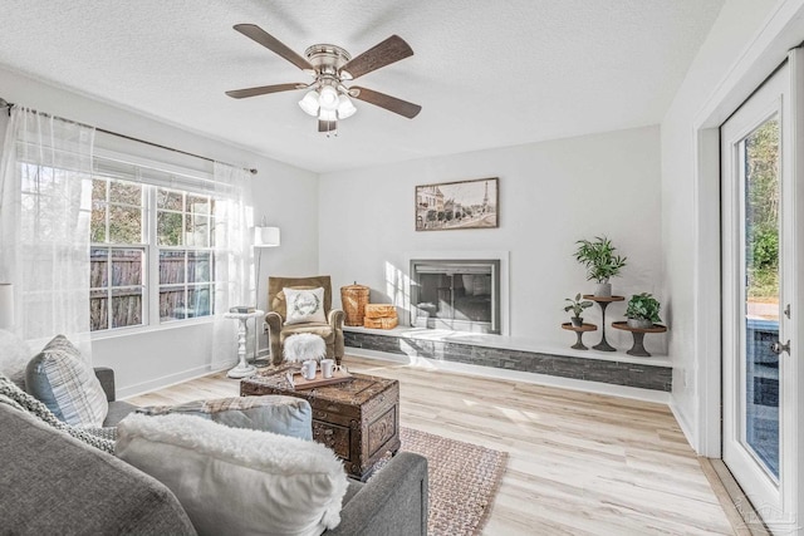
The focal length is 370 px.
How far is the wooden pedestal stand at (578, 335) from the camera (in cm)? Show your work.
Edges: (561, 327), (597, 327)
Physical span ≈ 34.5 cm
Span in the image = 597 − 561 = 36 px
Depth = focal length × physical span ÷ span in the image = 370 × 34.5 ÷ 36 = 354.6 cm
